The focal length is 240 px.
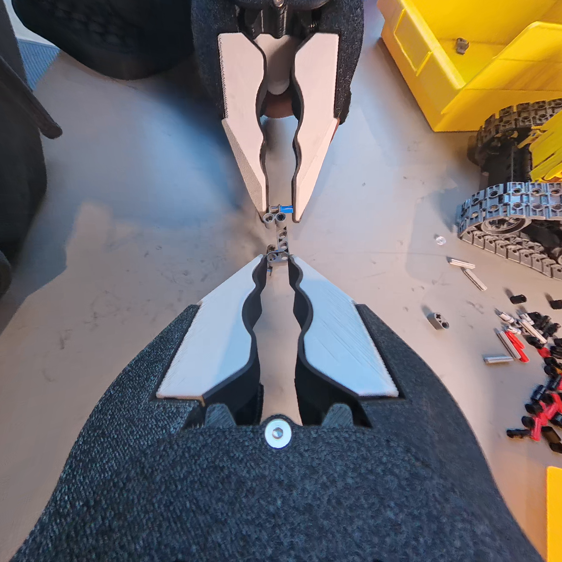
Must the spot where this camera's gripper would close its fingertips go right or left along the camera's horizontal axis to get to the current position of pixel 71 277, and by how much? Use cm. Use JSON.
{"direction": "left", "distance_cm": 14.7}

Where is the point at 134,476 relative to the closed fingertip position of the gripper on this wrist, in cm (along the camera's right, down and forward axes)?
(-2.8, 5.2, -10.8)

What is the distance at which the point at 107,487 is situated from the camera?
4.4cm

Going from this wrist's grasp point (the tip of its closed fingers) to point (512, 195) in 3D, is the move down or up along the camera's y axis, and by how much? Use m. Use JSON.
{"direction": "up", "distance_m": 0.057}

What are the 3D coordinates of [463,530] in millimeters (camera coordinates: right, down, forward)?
(30, 42, 39)

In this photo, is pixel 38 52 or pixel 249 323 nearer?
pixel 249 323

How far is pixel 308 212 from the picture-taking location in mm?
216

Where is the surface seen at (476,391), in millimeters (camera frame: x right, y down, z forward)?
(152, 86, 182)

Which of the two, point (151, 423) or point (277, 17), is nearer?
point (151, 423)

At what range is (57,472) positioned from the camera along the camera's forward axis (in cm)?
13.0

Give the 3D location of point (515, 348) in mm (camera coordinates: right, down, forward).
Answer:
(195, 56, 196)

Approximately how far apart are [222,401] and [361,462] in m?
0.04

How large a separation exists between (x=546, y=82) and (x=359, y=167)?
20.6cm

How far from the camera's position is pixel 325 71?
0.444 feet

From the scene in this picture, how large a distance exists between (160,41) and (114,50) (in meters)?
0.04

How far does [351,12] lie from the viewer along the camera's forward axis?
0.423ft

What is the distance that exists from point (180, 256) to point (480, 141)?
13.07 inches

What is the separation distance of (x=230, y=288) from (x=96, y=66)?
0.949 ft

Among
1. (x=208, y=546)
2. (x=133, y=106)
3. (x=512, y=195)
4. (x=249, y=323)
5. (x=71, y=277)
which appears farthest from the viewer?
(x=133, y=106)

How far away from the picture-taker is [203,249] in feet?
0.62

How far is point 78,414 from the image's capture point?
0.14 meters

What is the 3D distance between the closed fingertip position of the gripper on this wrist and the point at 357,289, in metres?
0.08

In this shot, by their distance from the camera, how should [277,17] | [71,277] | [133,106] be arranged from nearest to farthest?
[277,17]
[71,277]
[133,106]

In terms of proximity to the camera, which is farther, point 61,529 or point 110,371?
point 110,371

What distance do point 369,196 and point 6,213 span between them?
0.28 metres

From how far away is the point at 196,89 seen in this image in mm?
247

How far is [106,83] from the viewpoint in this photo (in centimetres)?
23.0
